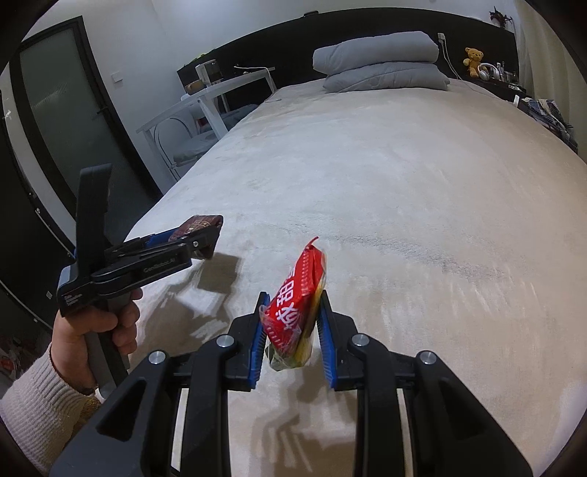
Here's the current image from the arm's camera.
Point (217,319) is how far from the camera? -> Looks like 24.1cm.
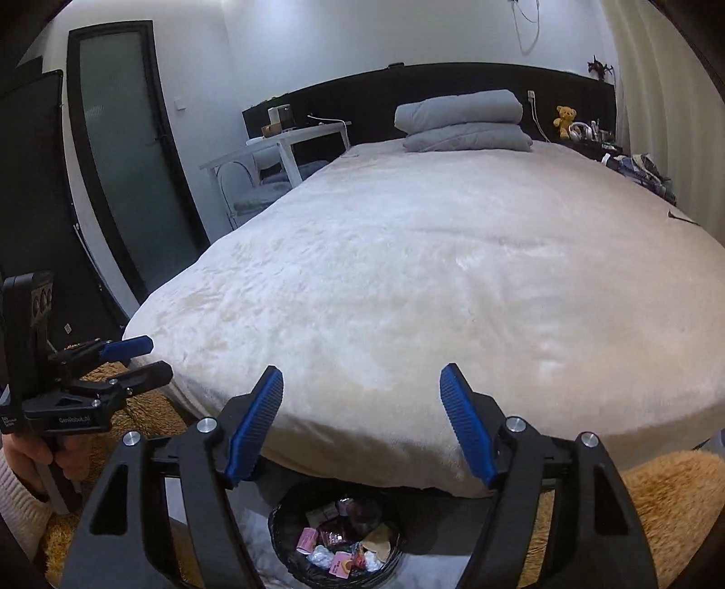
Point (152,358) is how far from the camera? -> Looks like 32.5cm.
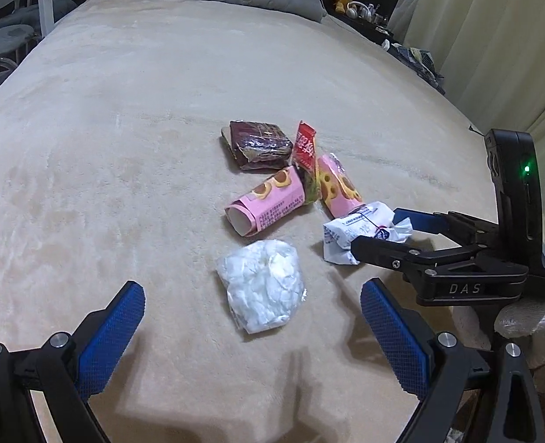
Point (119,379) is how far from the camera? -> Looks like 11.9cm.
